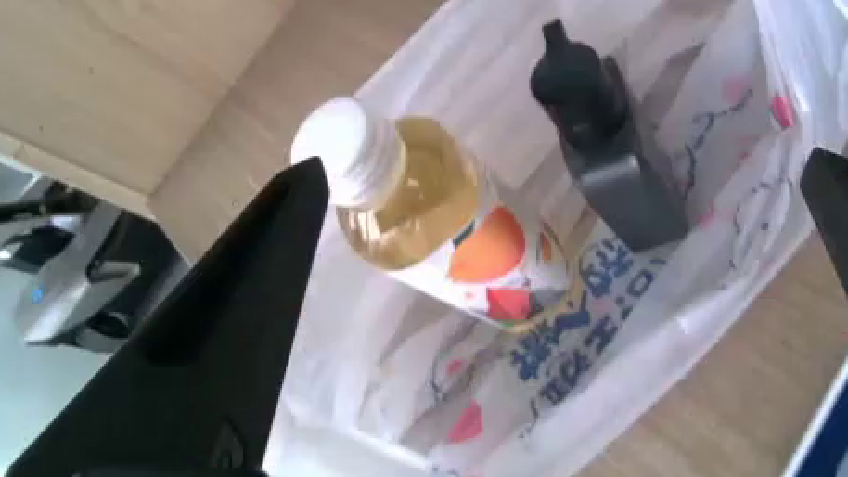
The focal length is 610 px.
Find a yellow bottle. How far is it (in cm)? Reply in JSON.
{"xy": [422, 199], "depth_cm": 24.5}
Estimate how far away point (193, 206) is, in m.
0.569
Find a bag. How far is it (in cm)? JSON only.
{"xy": [477, 412], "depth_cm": 34.2}
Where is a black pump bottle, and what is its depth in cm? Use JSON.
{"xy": [607, 153], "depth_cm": 26.9}
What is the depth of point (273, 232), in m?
0.095
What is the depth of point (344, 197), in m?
0.230
